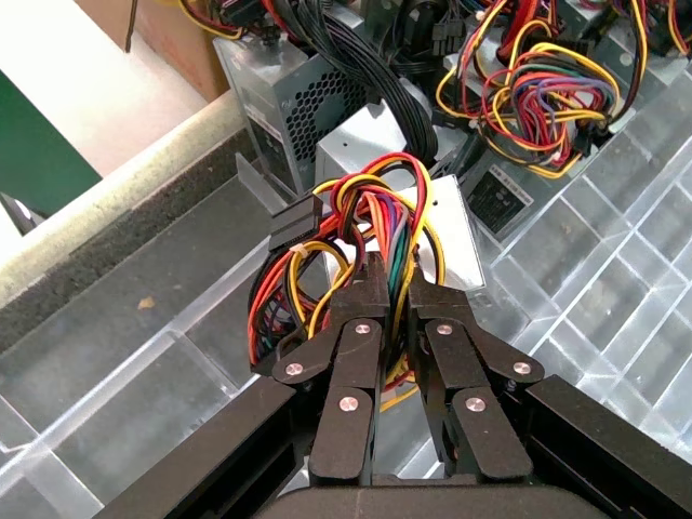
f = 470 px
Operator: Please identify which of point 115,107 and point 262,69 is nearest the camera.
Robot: point 262,69
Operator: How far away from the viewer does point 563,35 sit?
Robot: 0.334 m
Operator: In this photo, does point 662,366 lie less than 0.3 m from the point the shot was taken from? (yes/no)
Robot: no
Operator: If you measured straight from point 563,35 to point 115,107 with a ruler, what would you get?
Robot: 0.433 m
